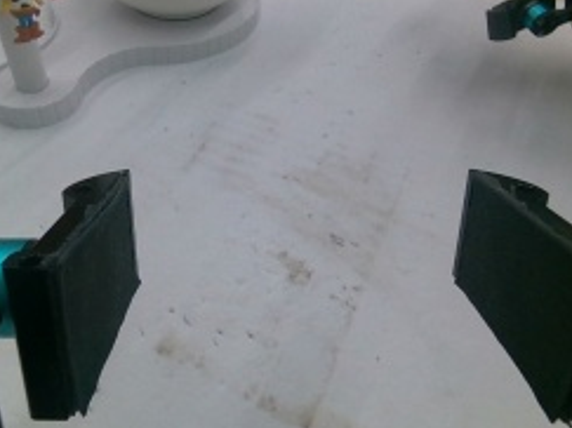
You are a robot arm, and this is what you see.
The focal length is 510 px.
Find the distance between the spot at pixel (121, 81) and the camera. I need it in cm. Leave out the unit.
34.4
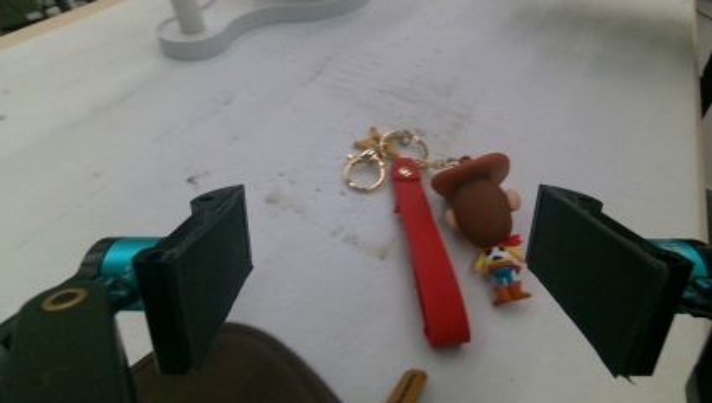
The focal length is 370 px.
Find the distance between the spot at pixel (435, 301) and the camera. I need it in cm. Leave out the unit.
15.3
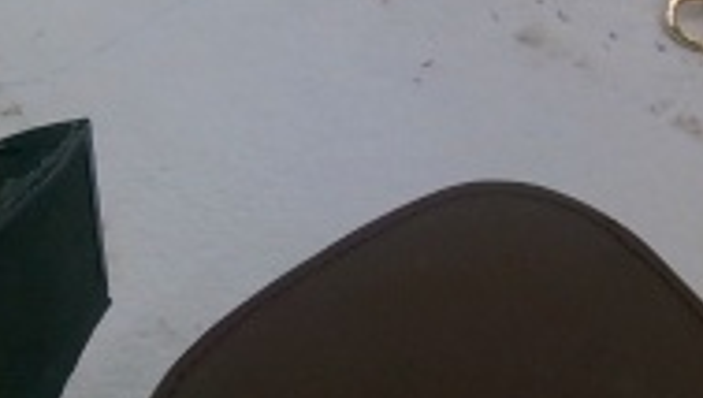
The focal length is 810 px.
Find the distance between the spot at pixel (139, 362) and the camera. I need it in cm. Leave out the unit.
17.3
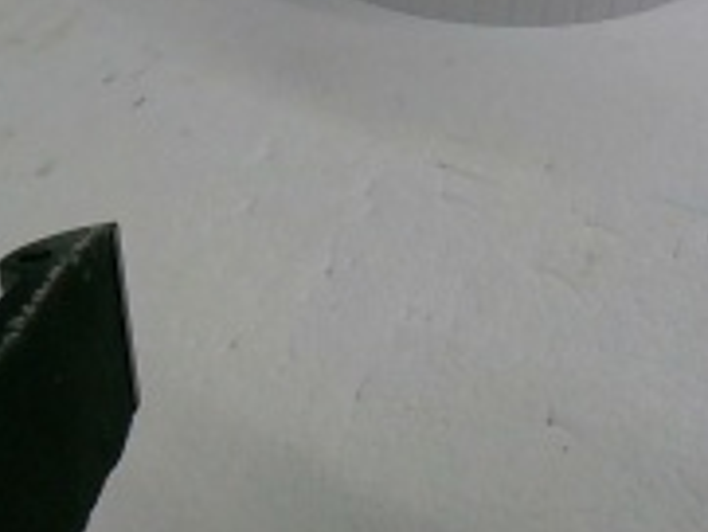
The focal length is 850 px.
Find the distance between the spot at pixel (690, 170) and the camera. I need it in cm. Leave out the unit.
20.6
